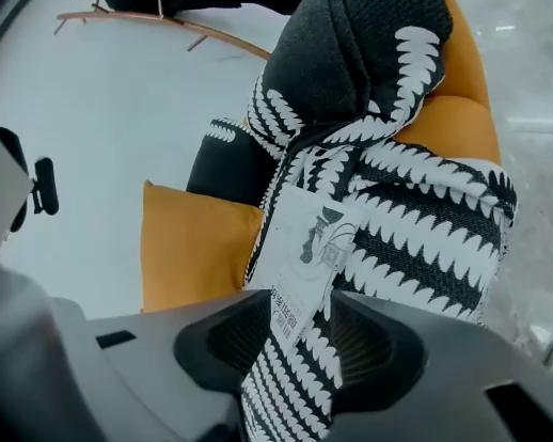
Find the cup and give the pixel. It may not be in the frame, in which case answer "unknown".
unknown

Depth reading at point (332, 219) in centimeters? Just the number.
21.5

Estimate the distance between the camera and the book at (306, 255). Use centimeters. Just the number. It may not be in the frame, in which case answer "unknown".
24.6

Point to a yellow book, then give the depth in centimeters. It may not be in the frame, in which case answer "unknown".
unknown

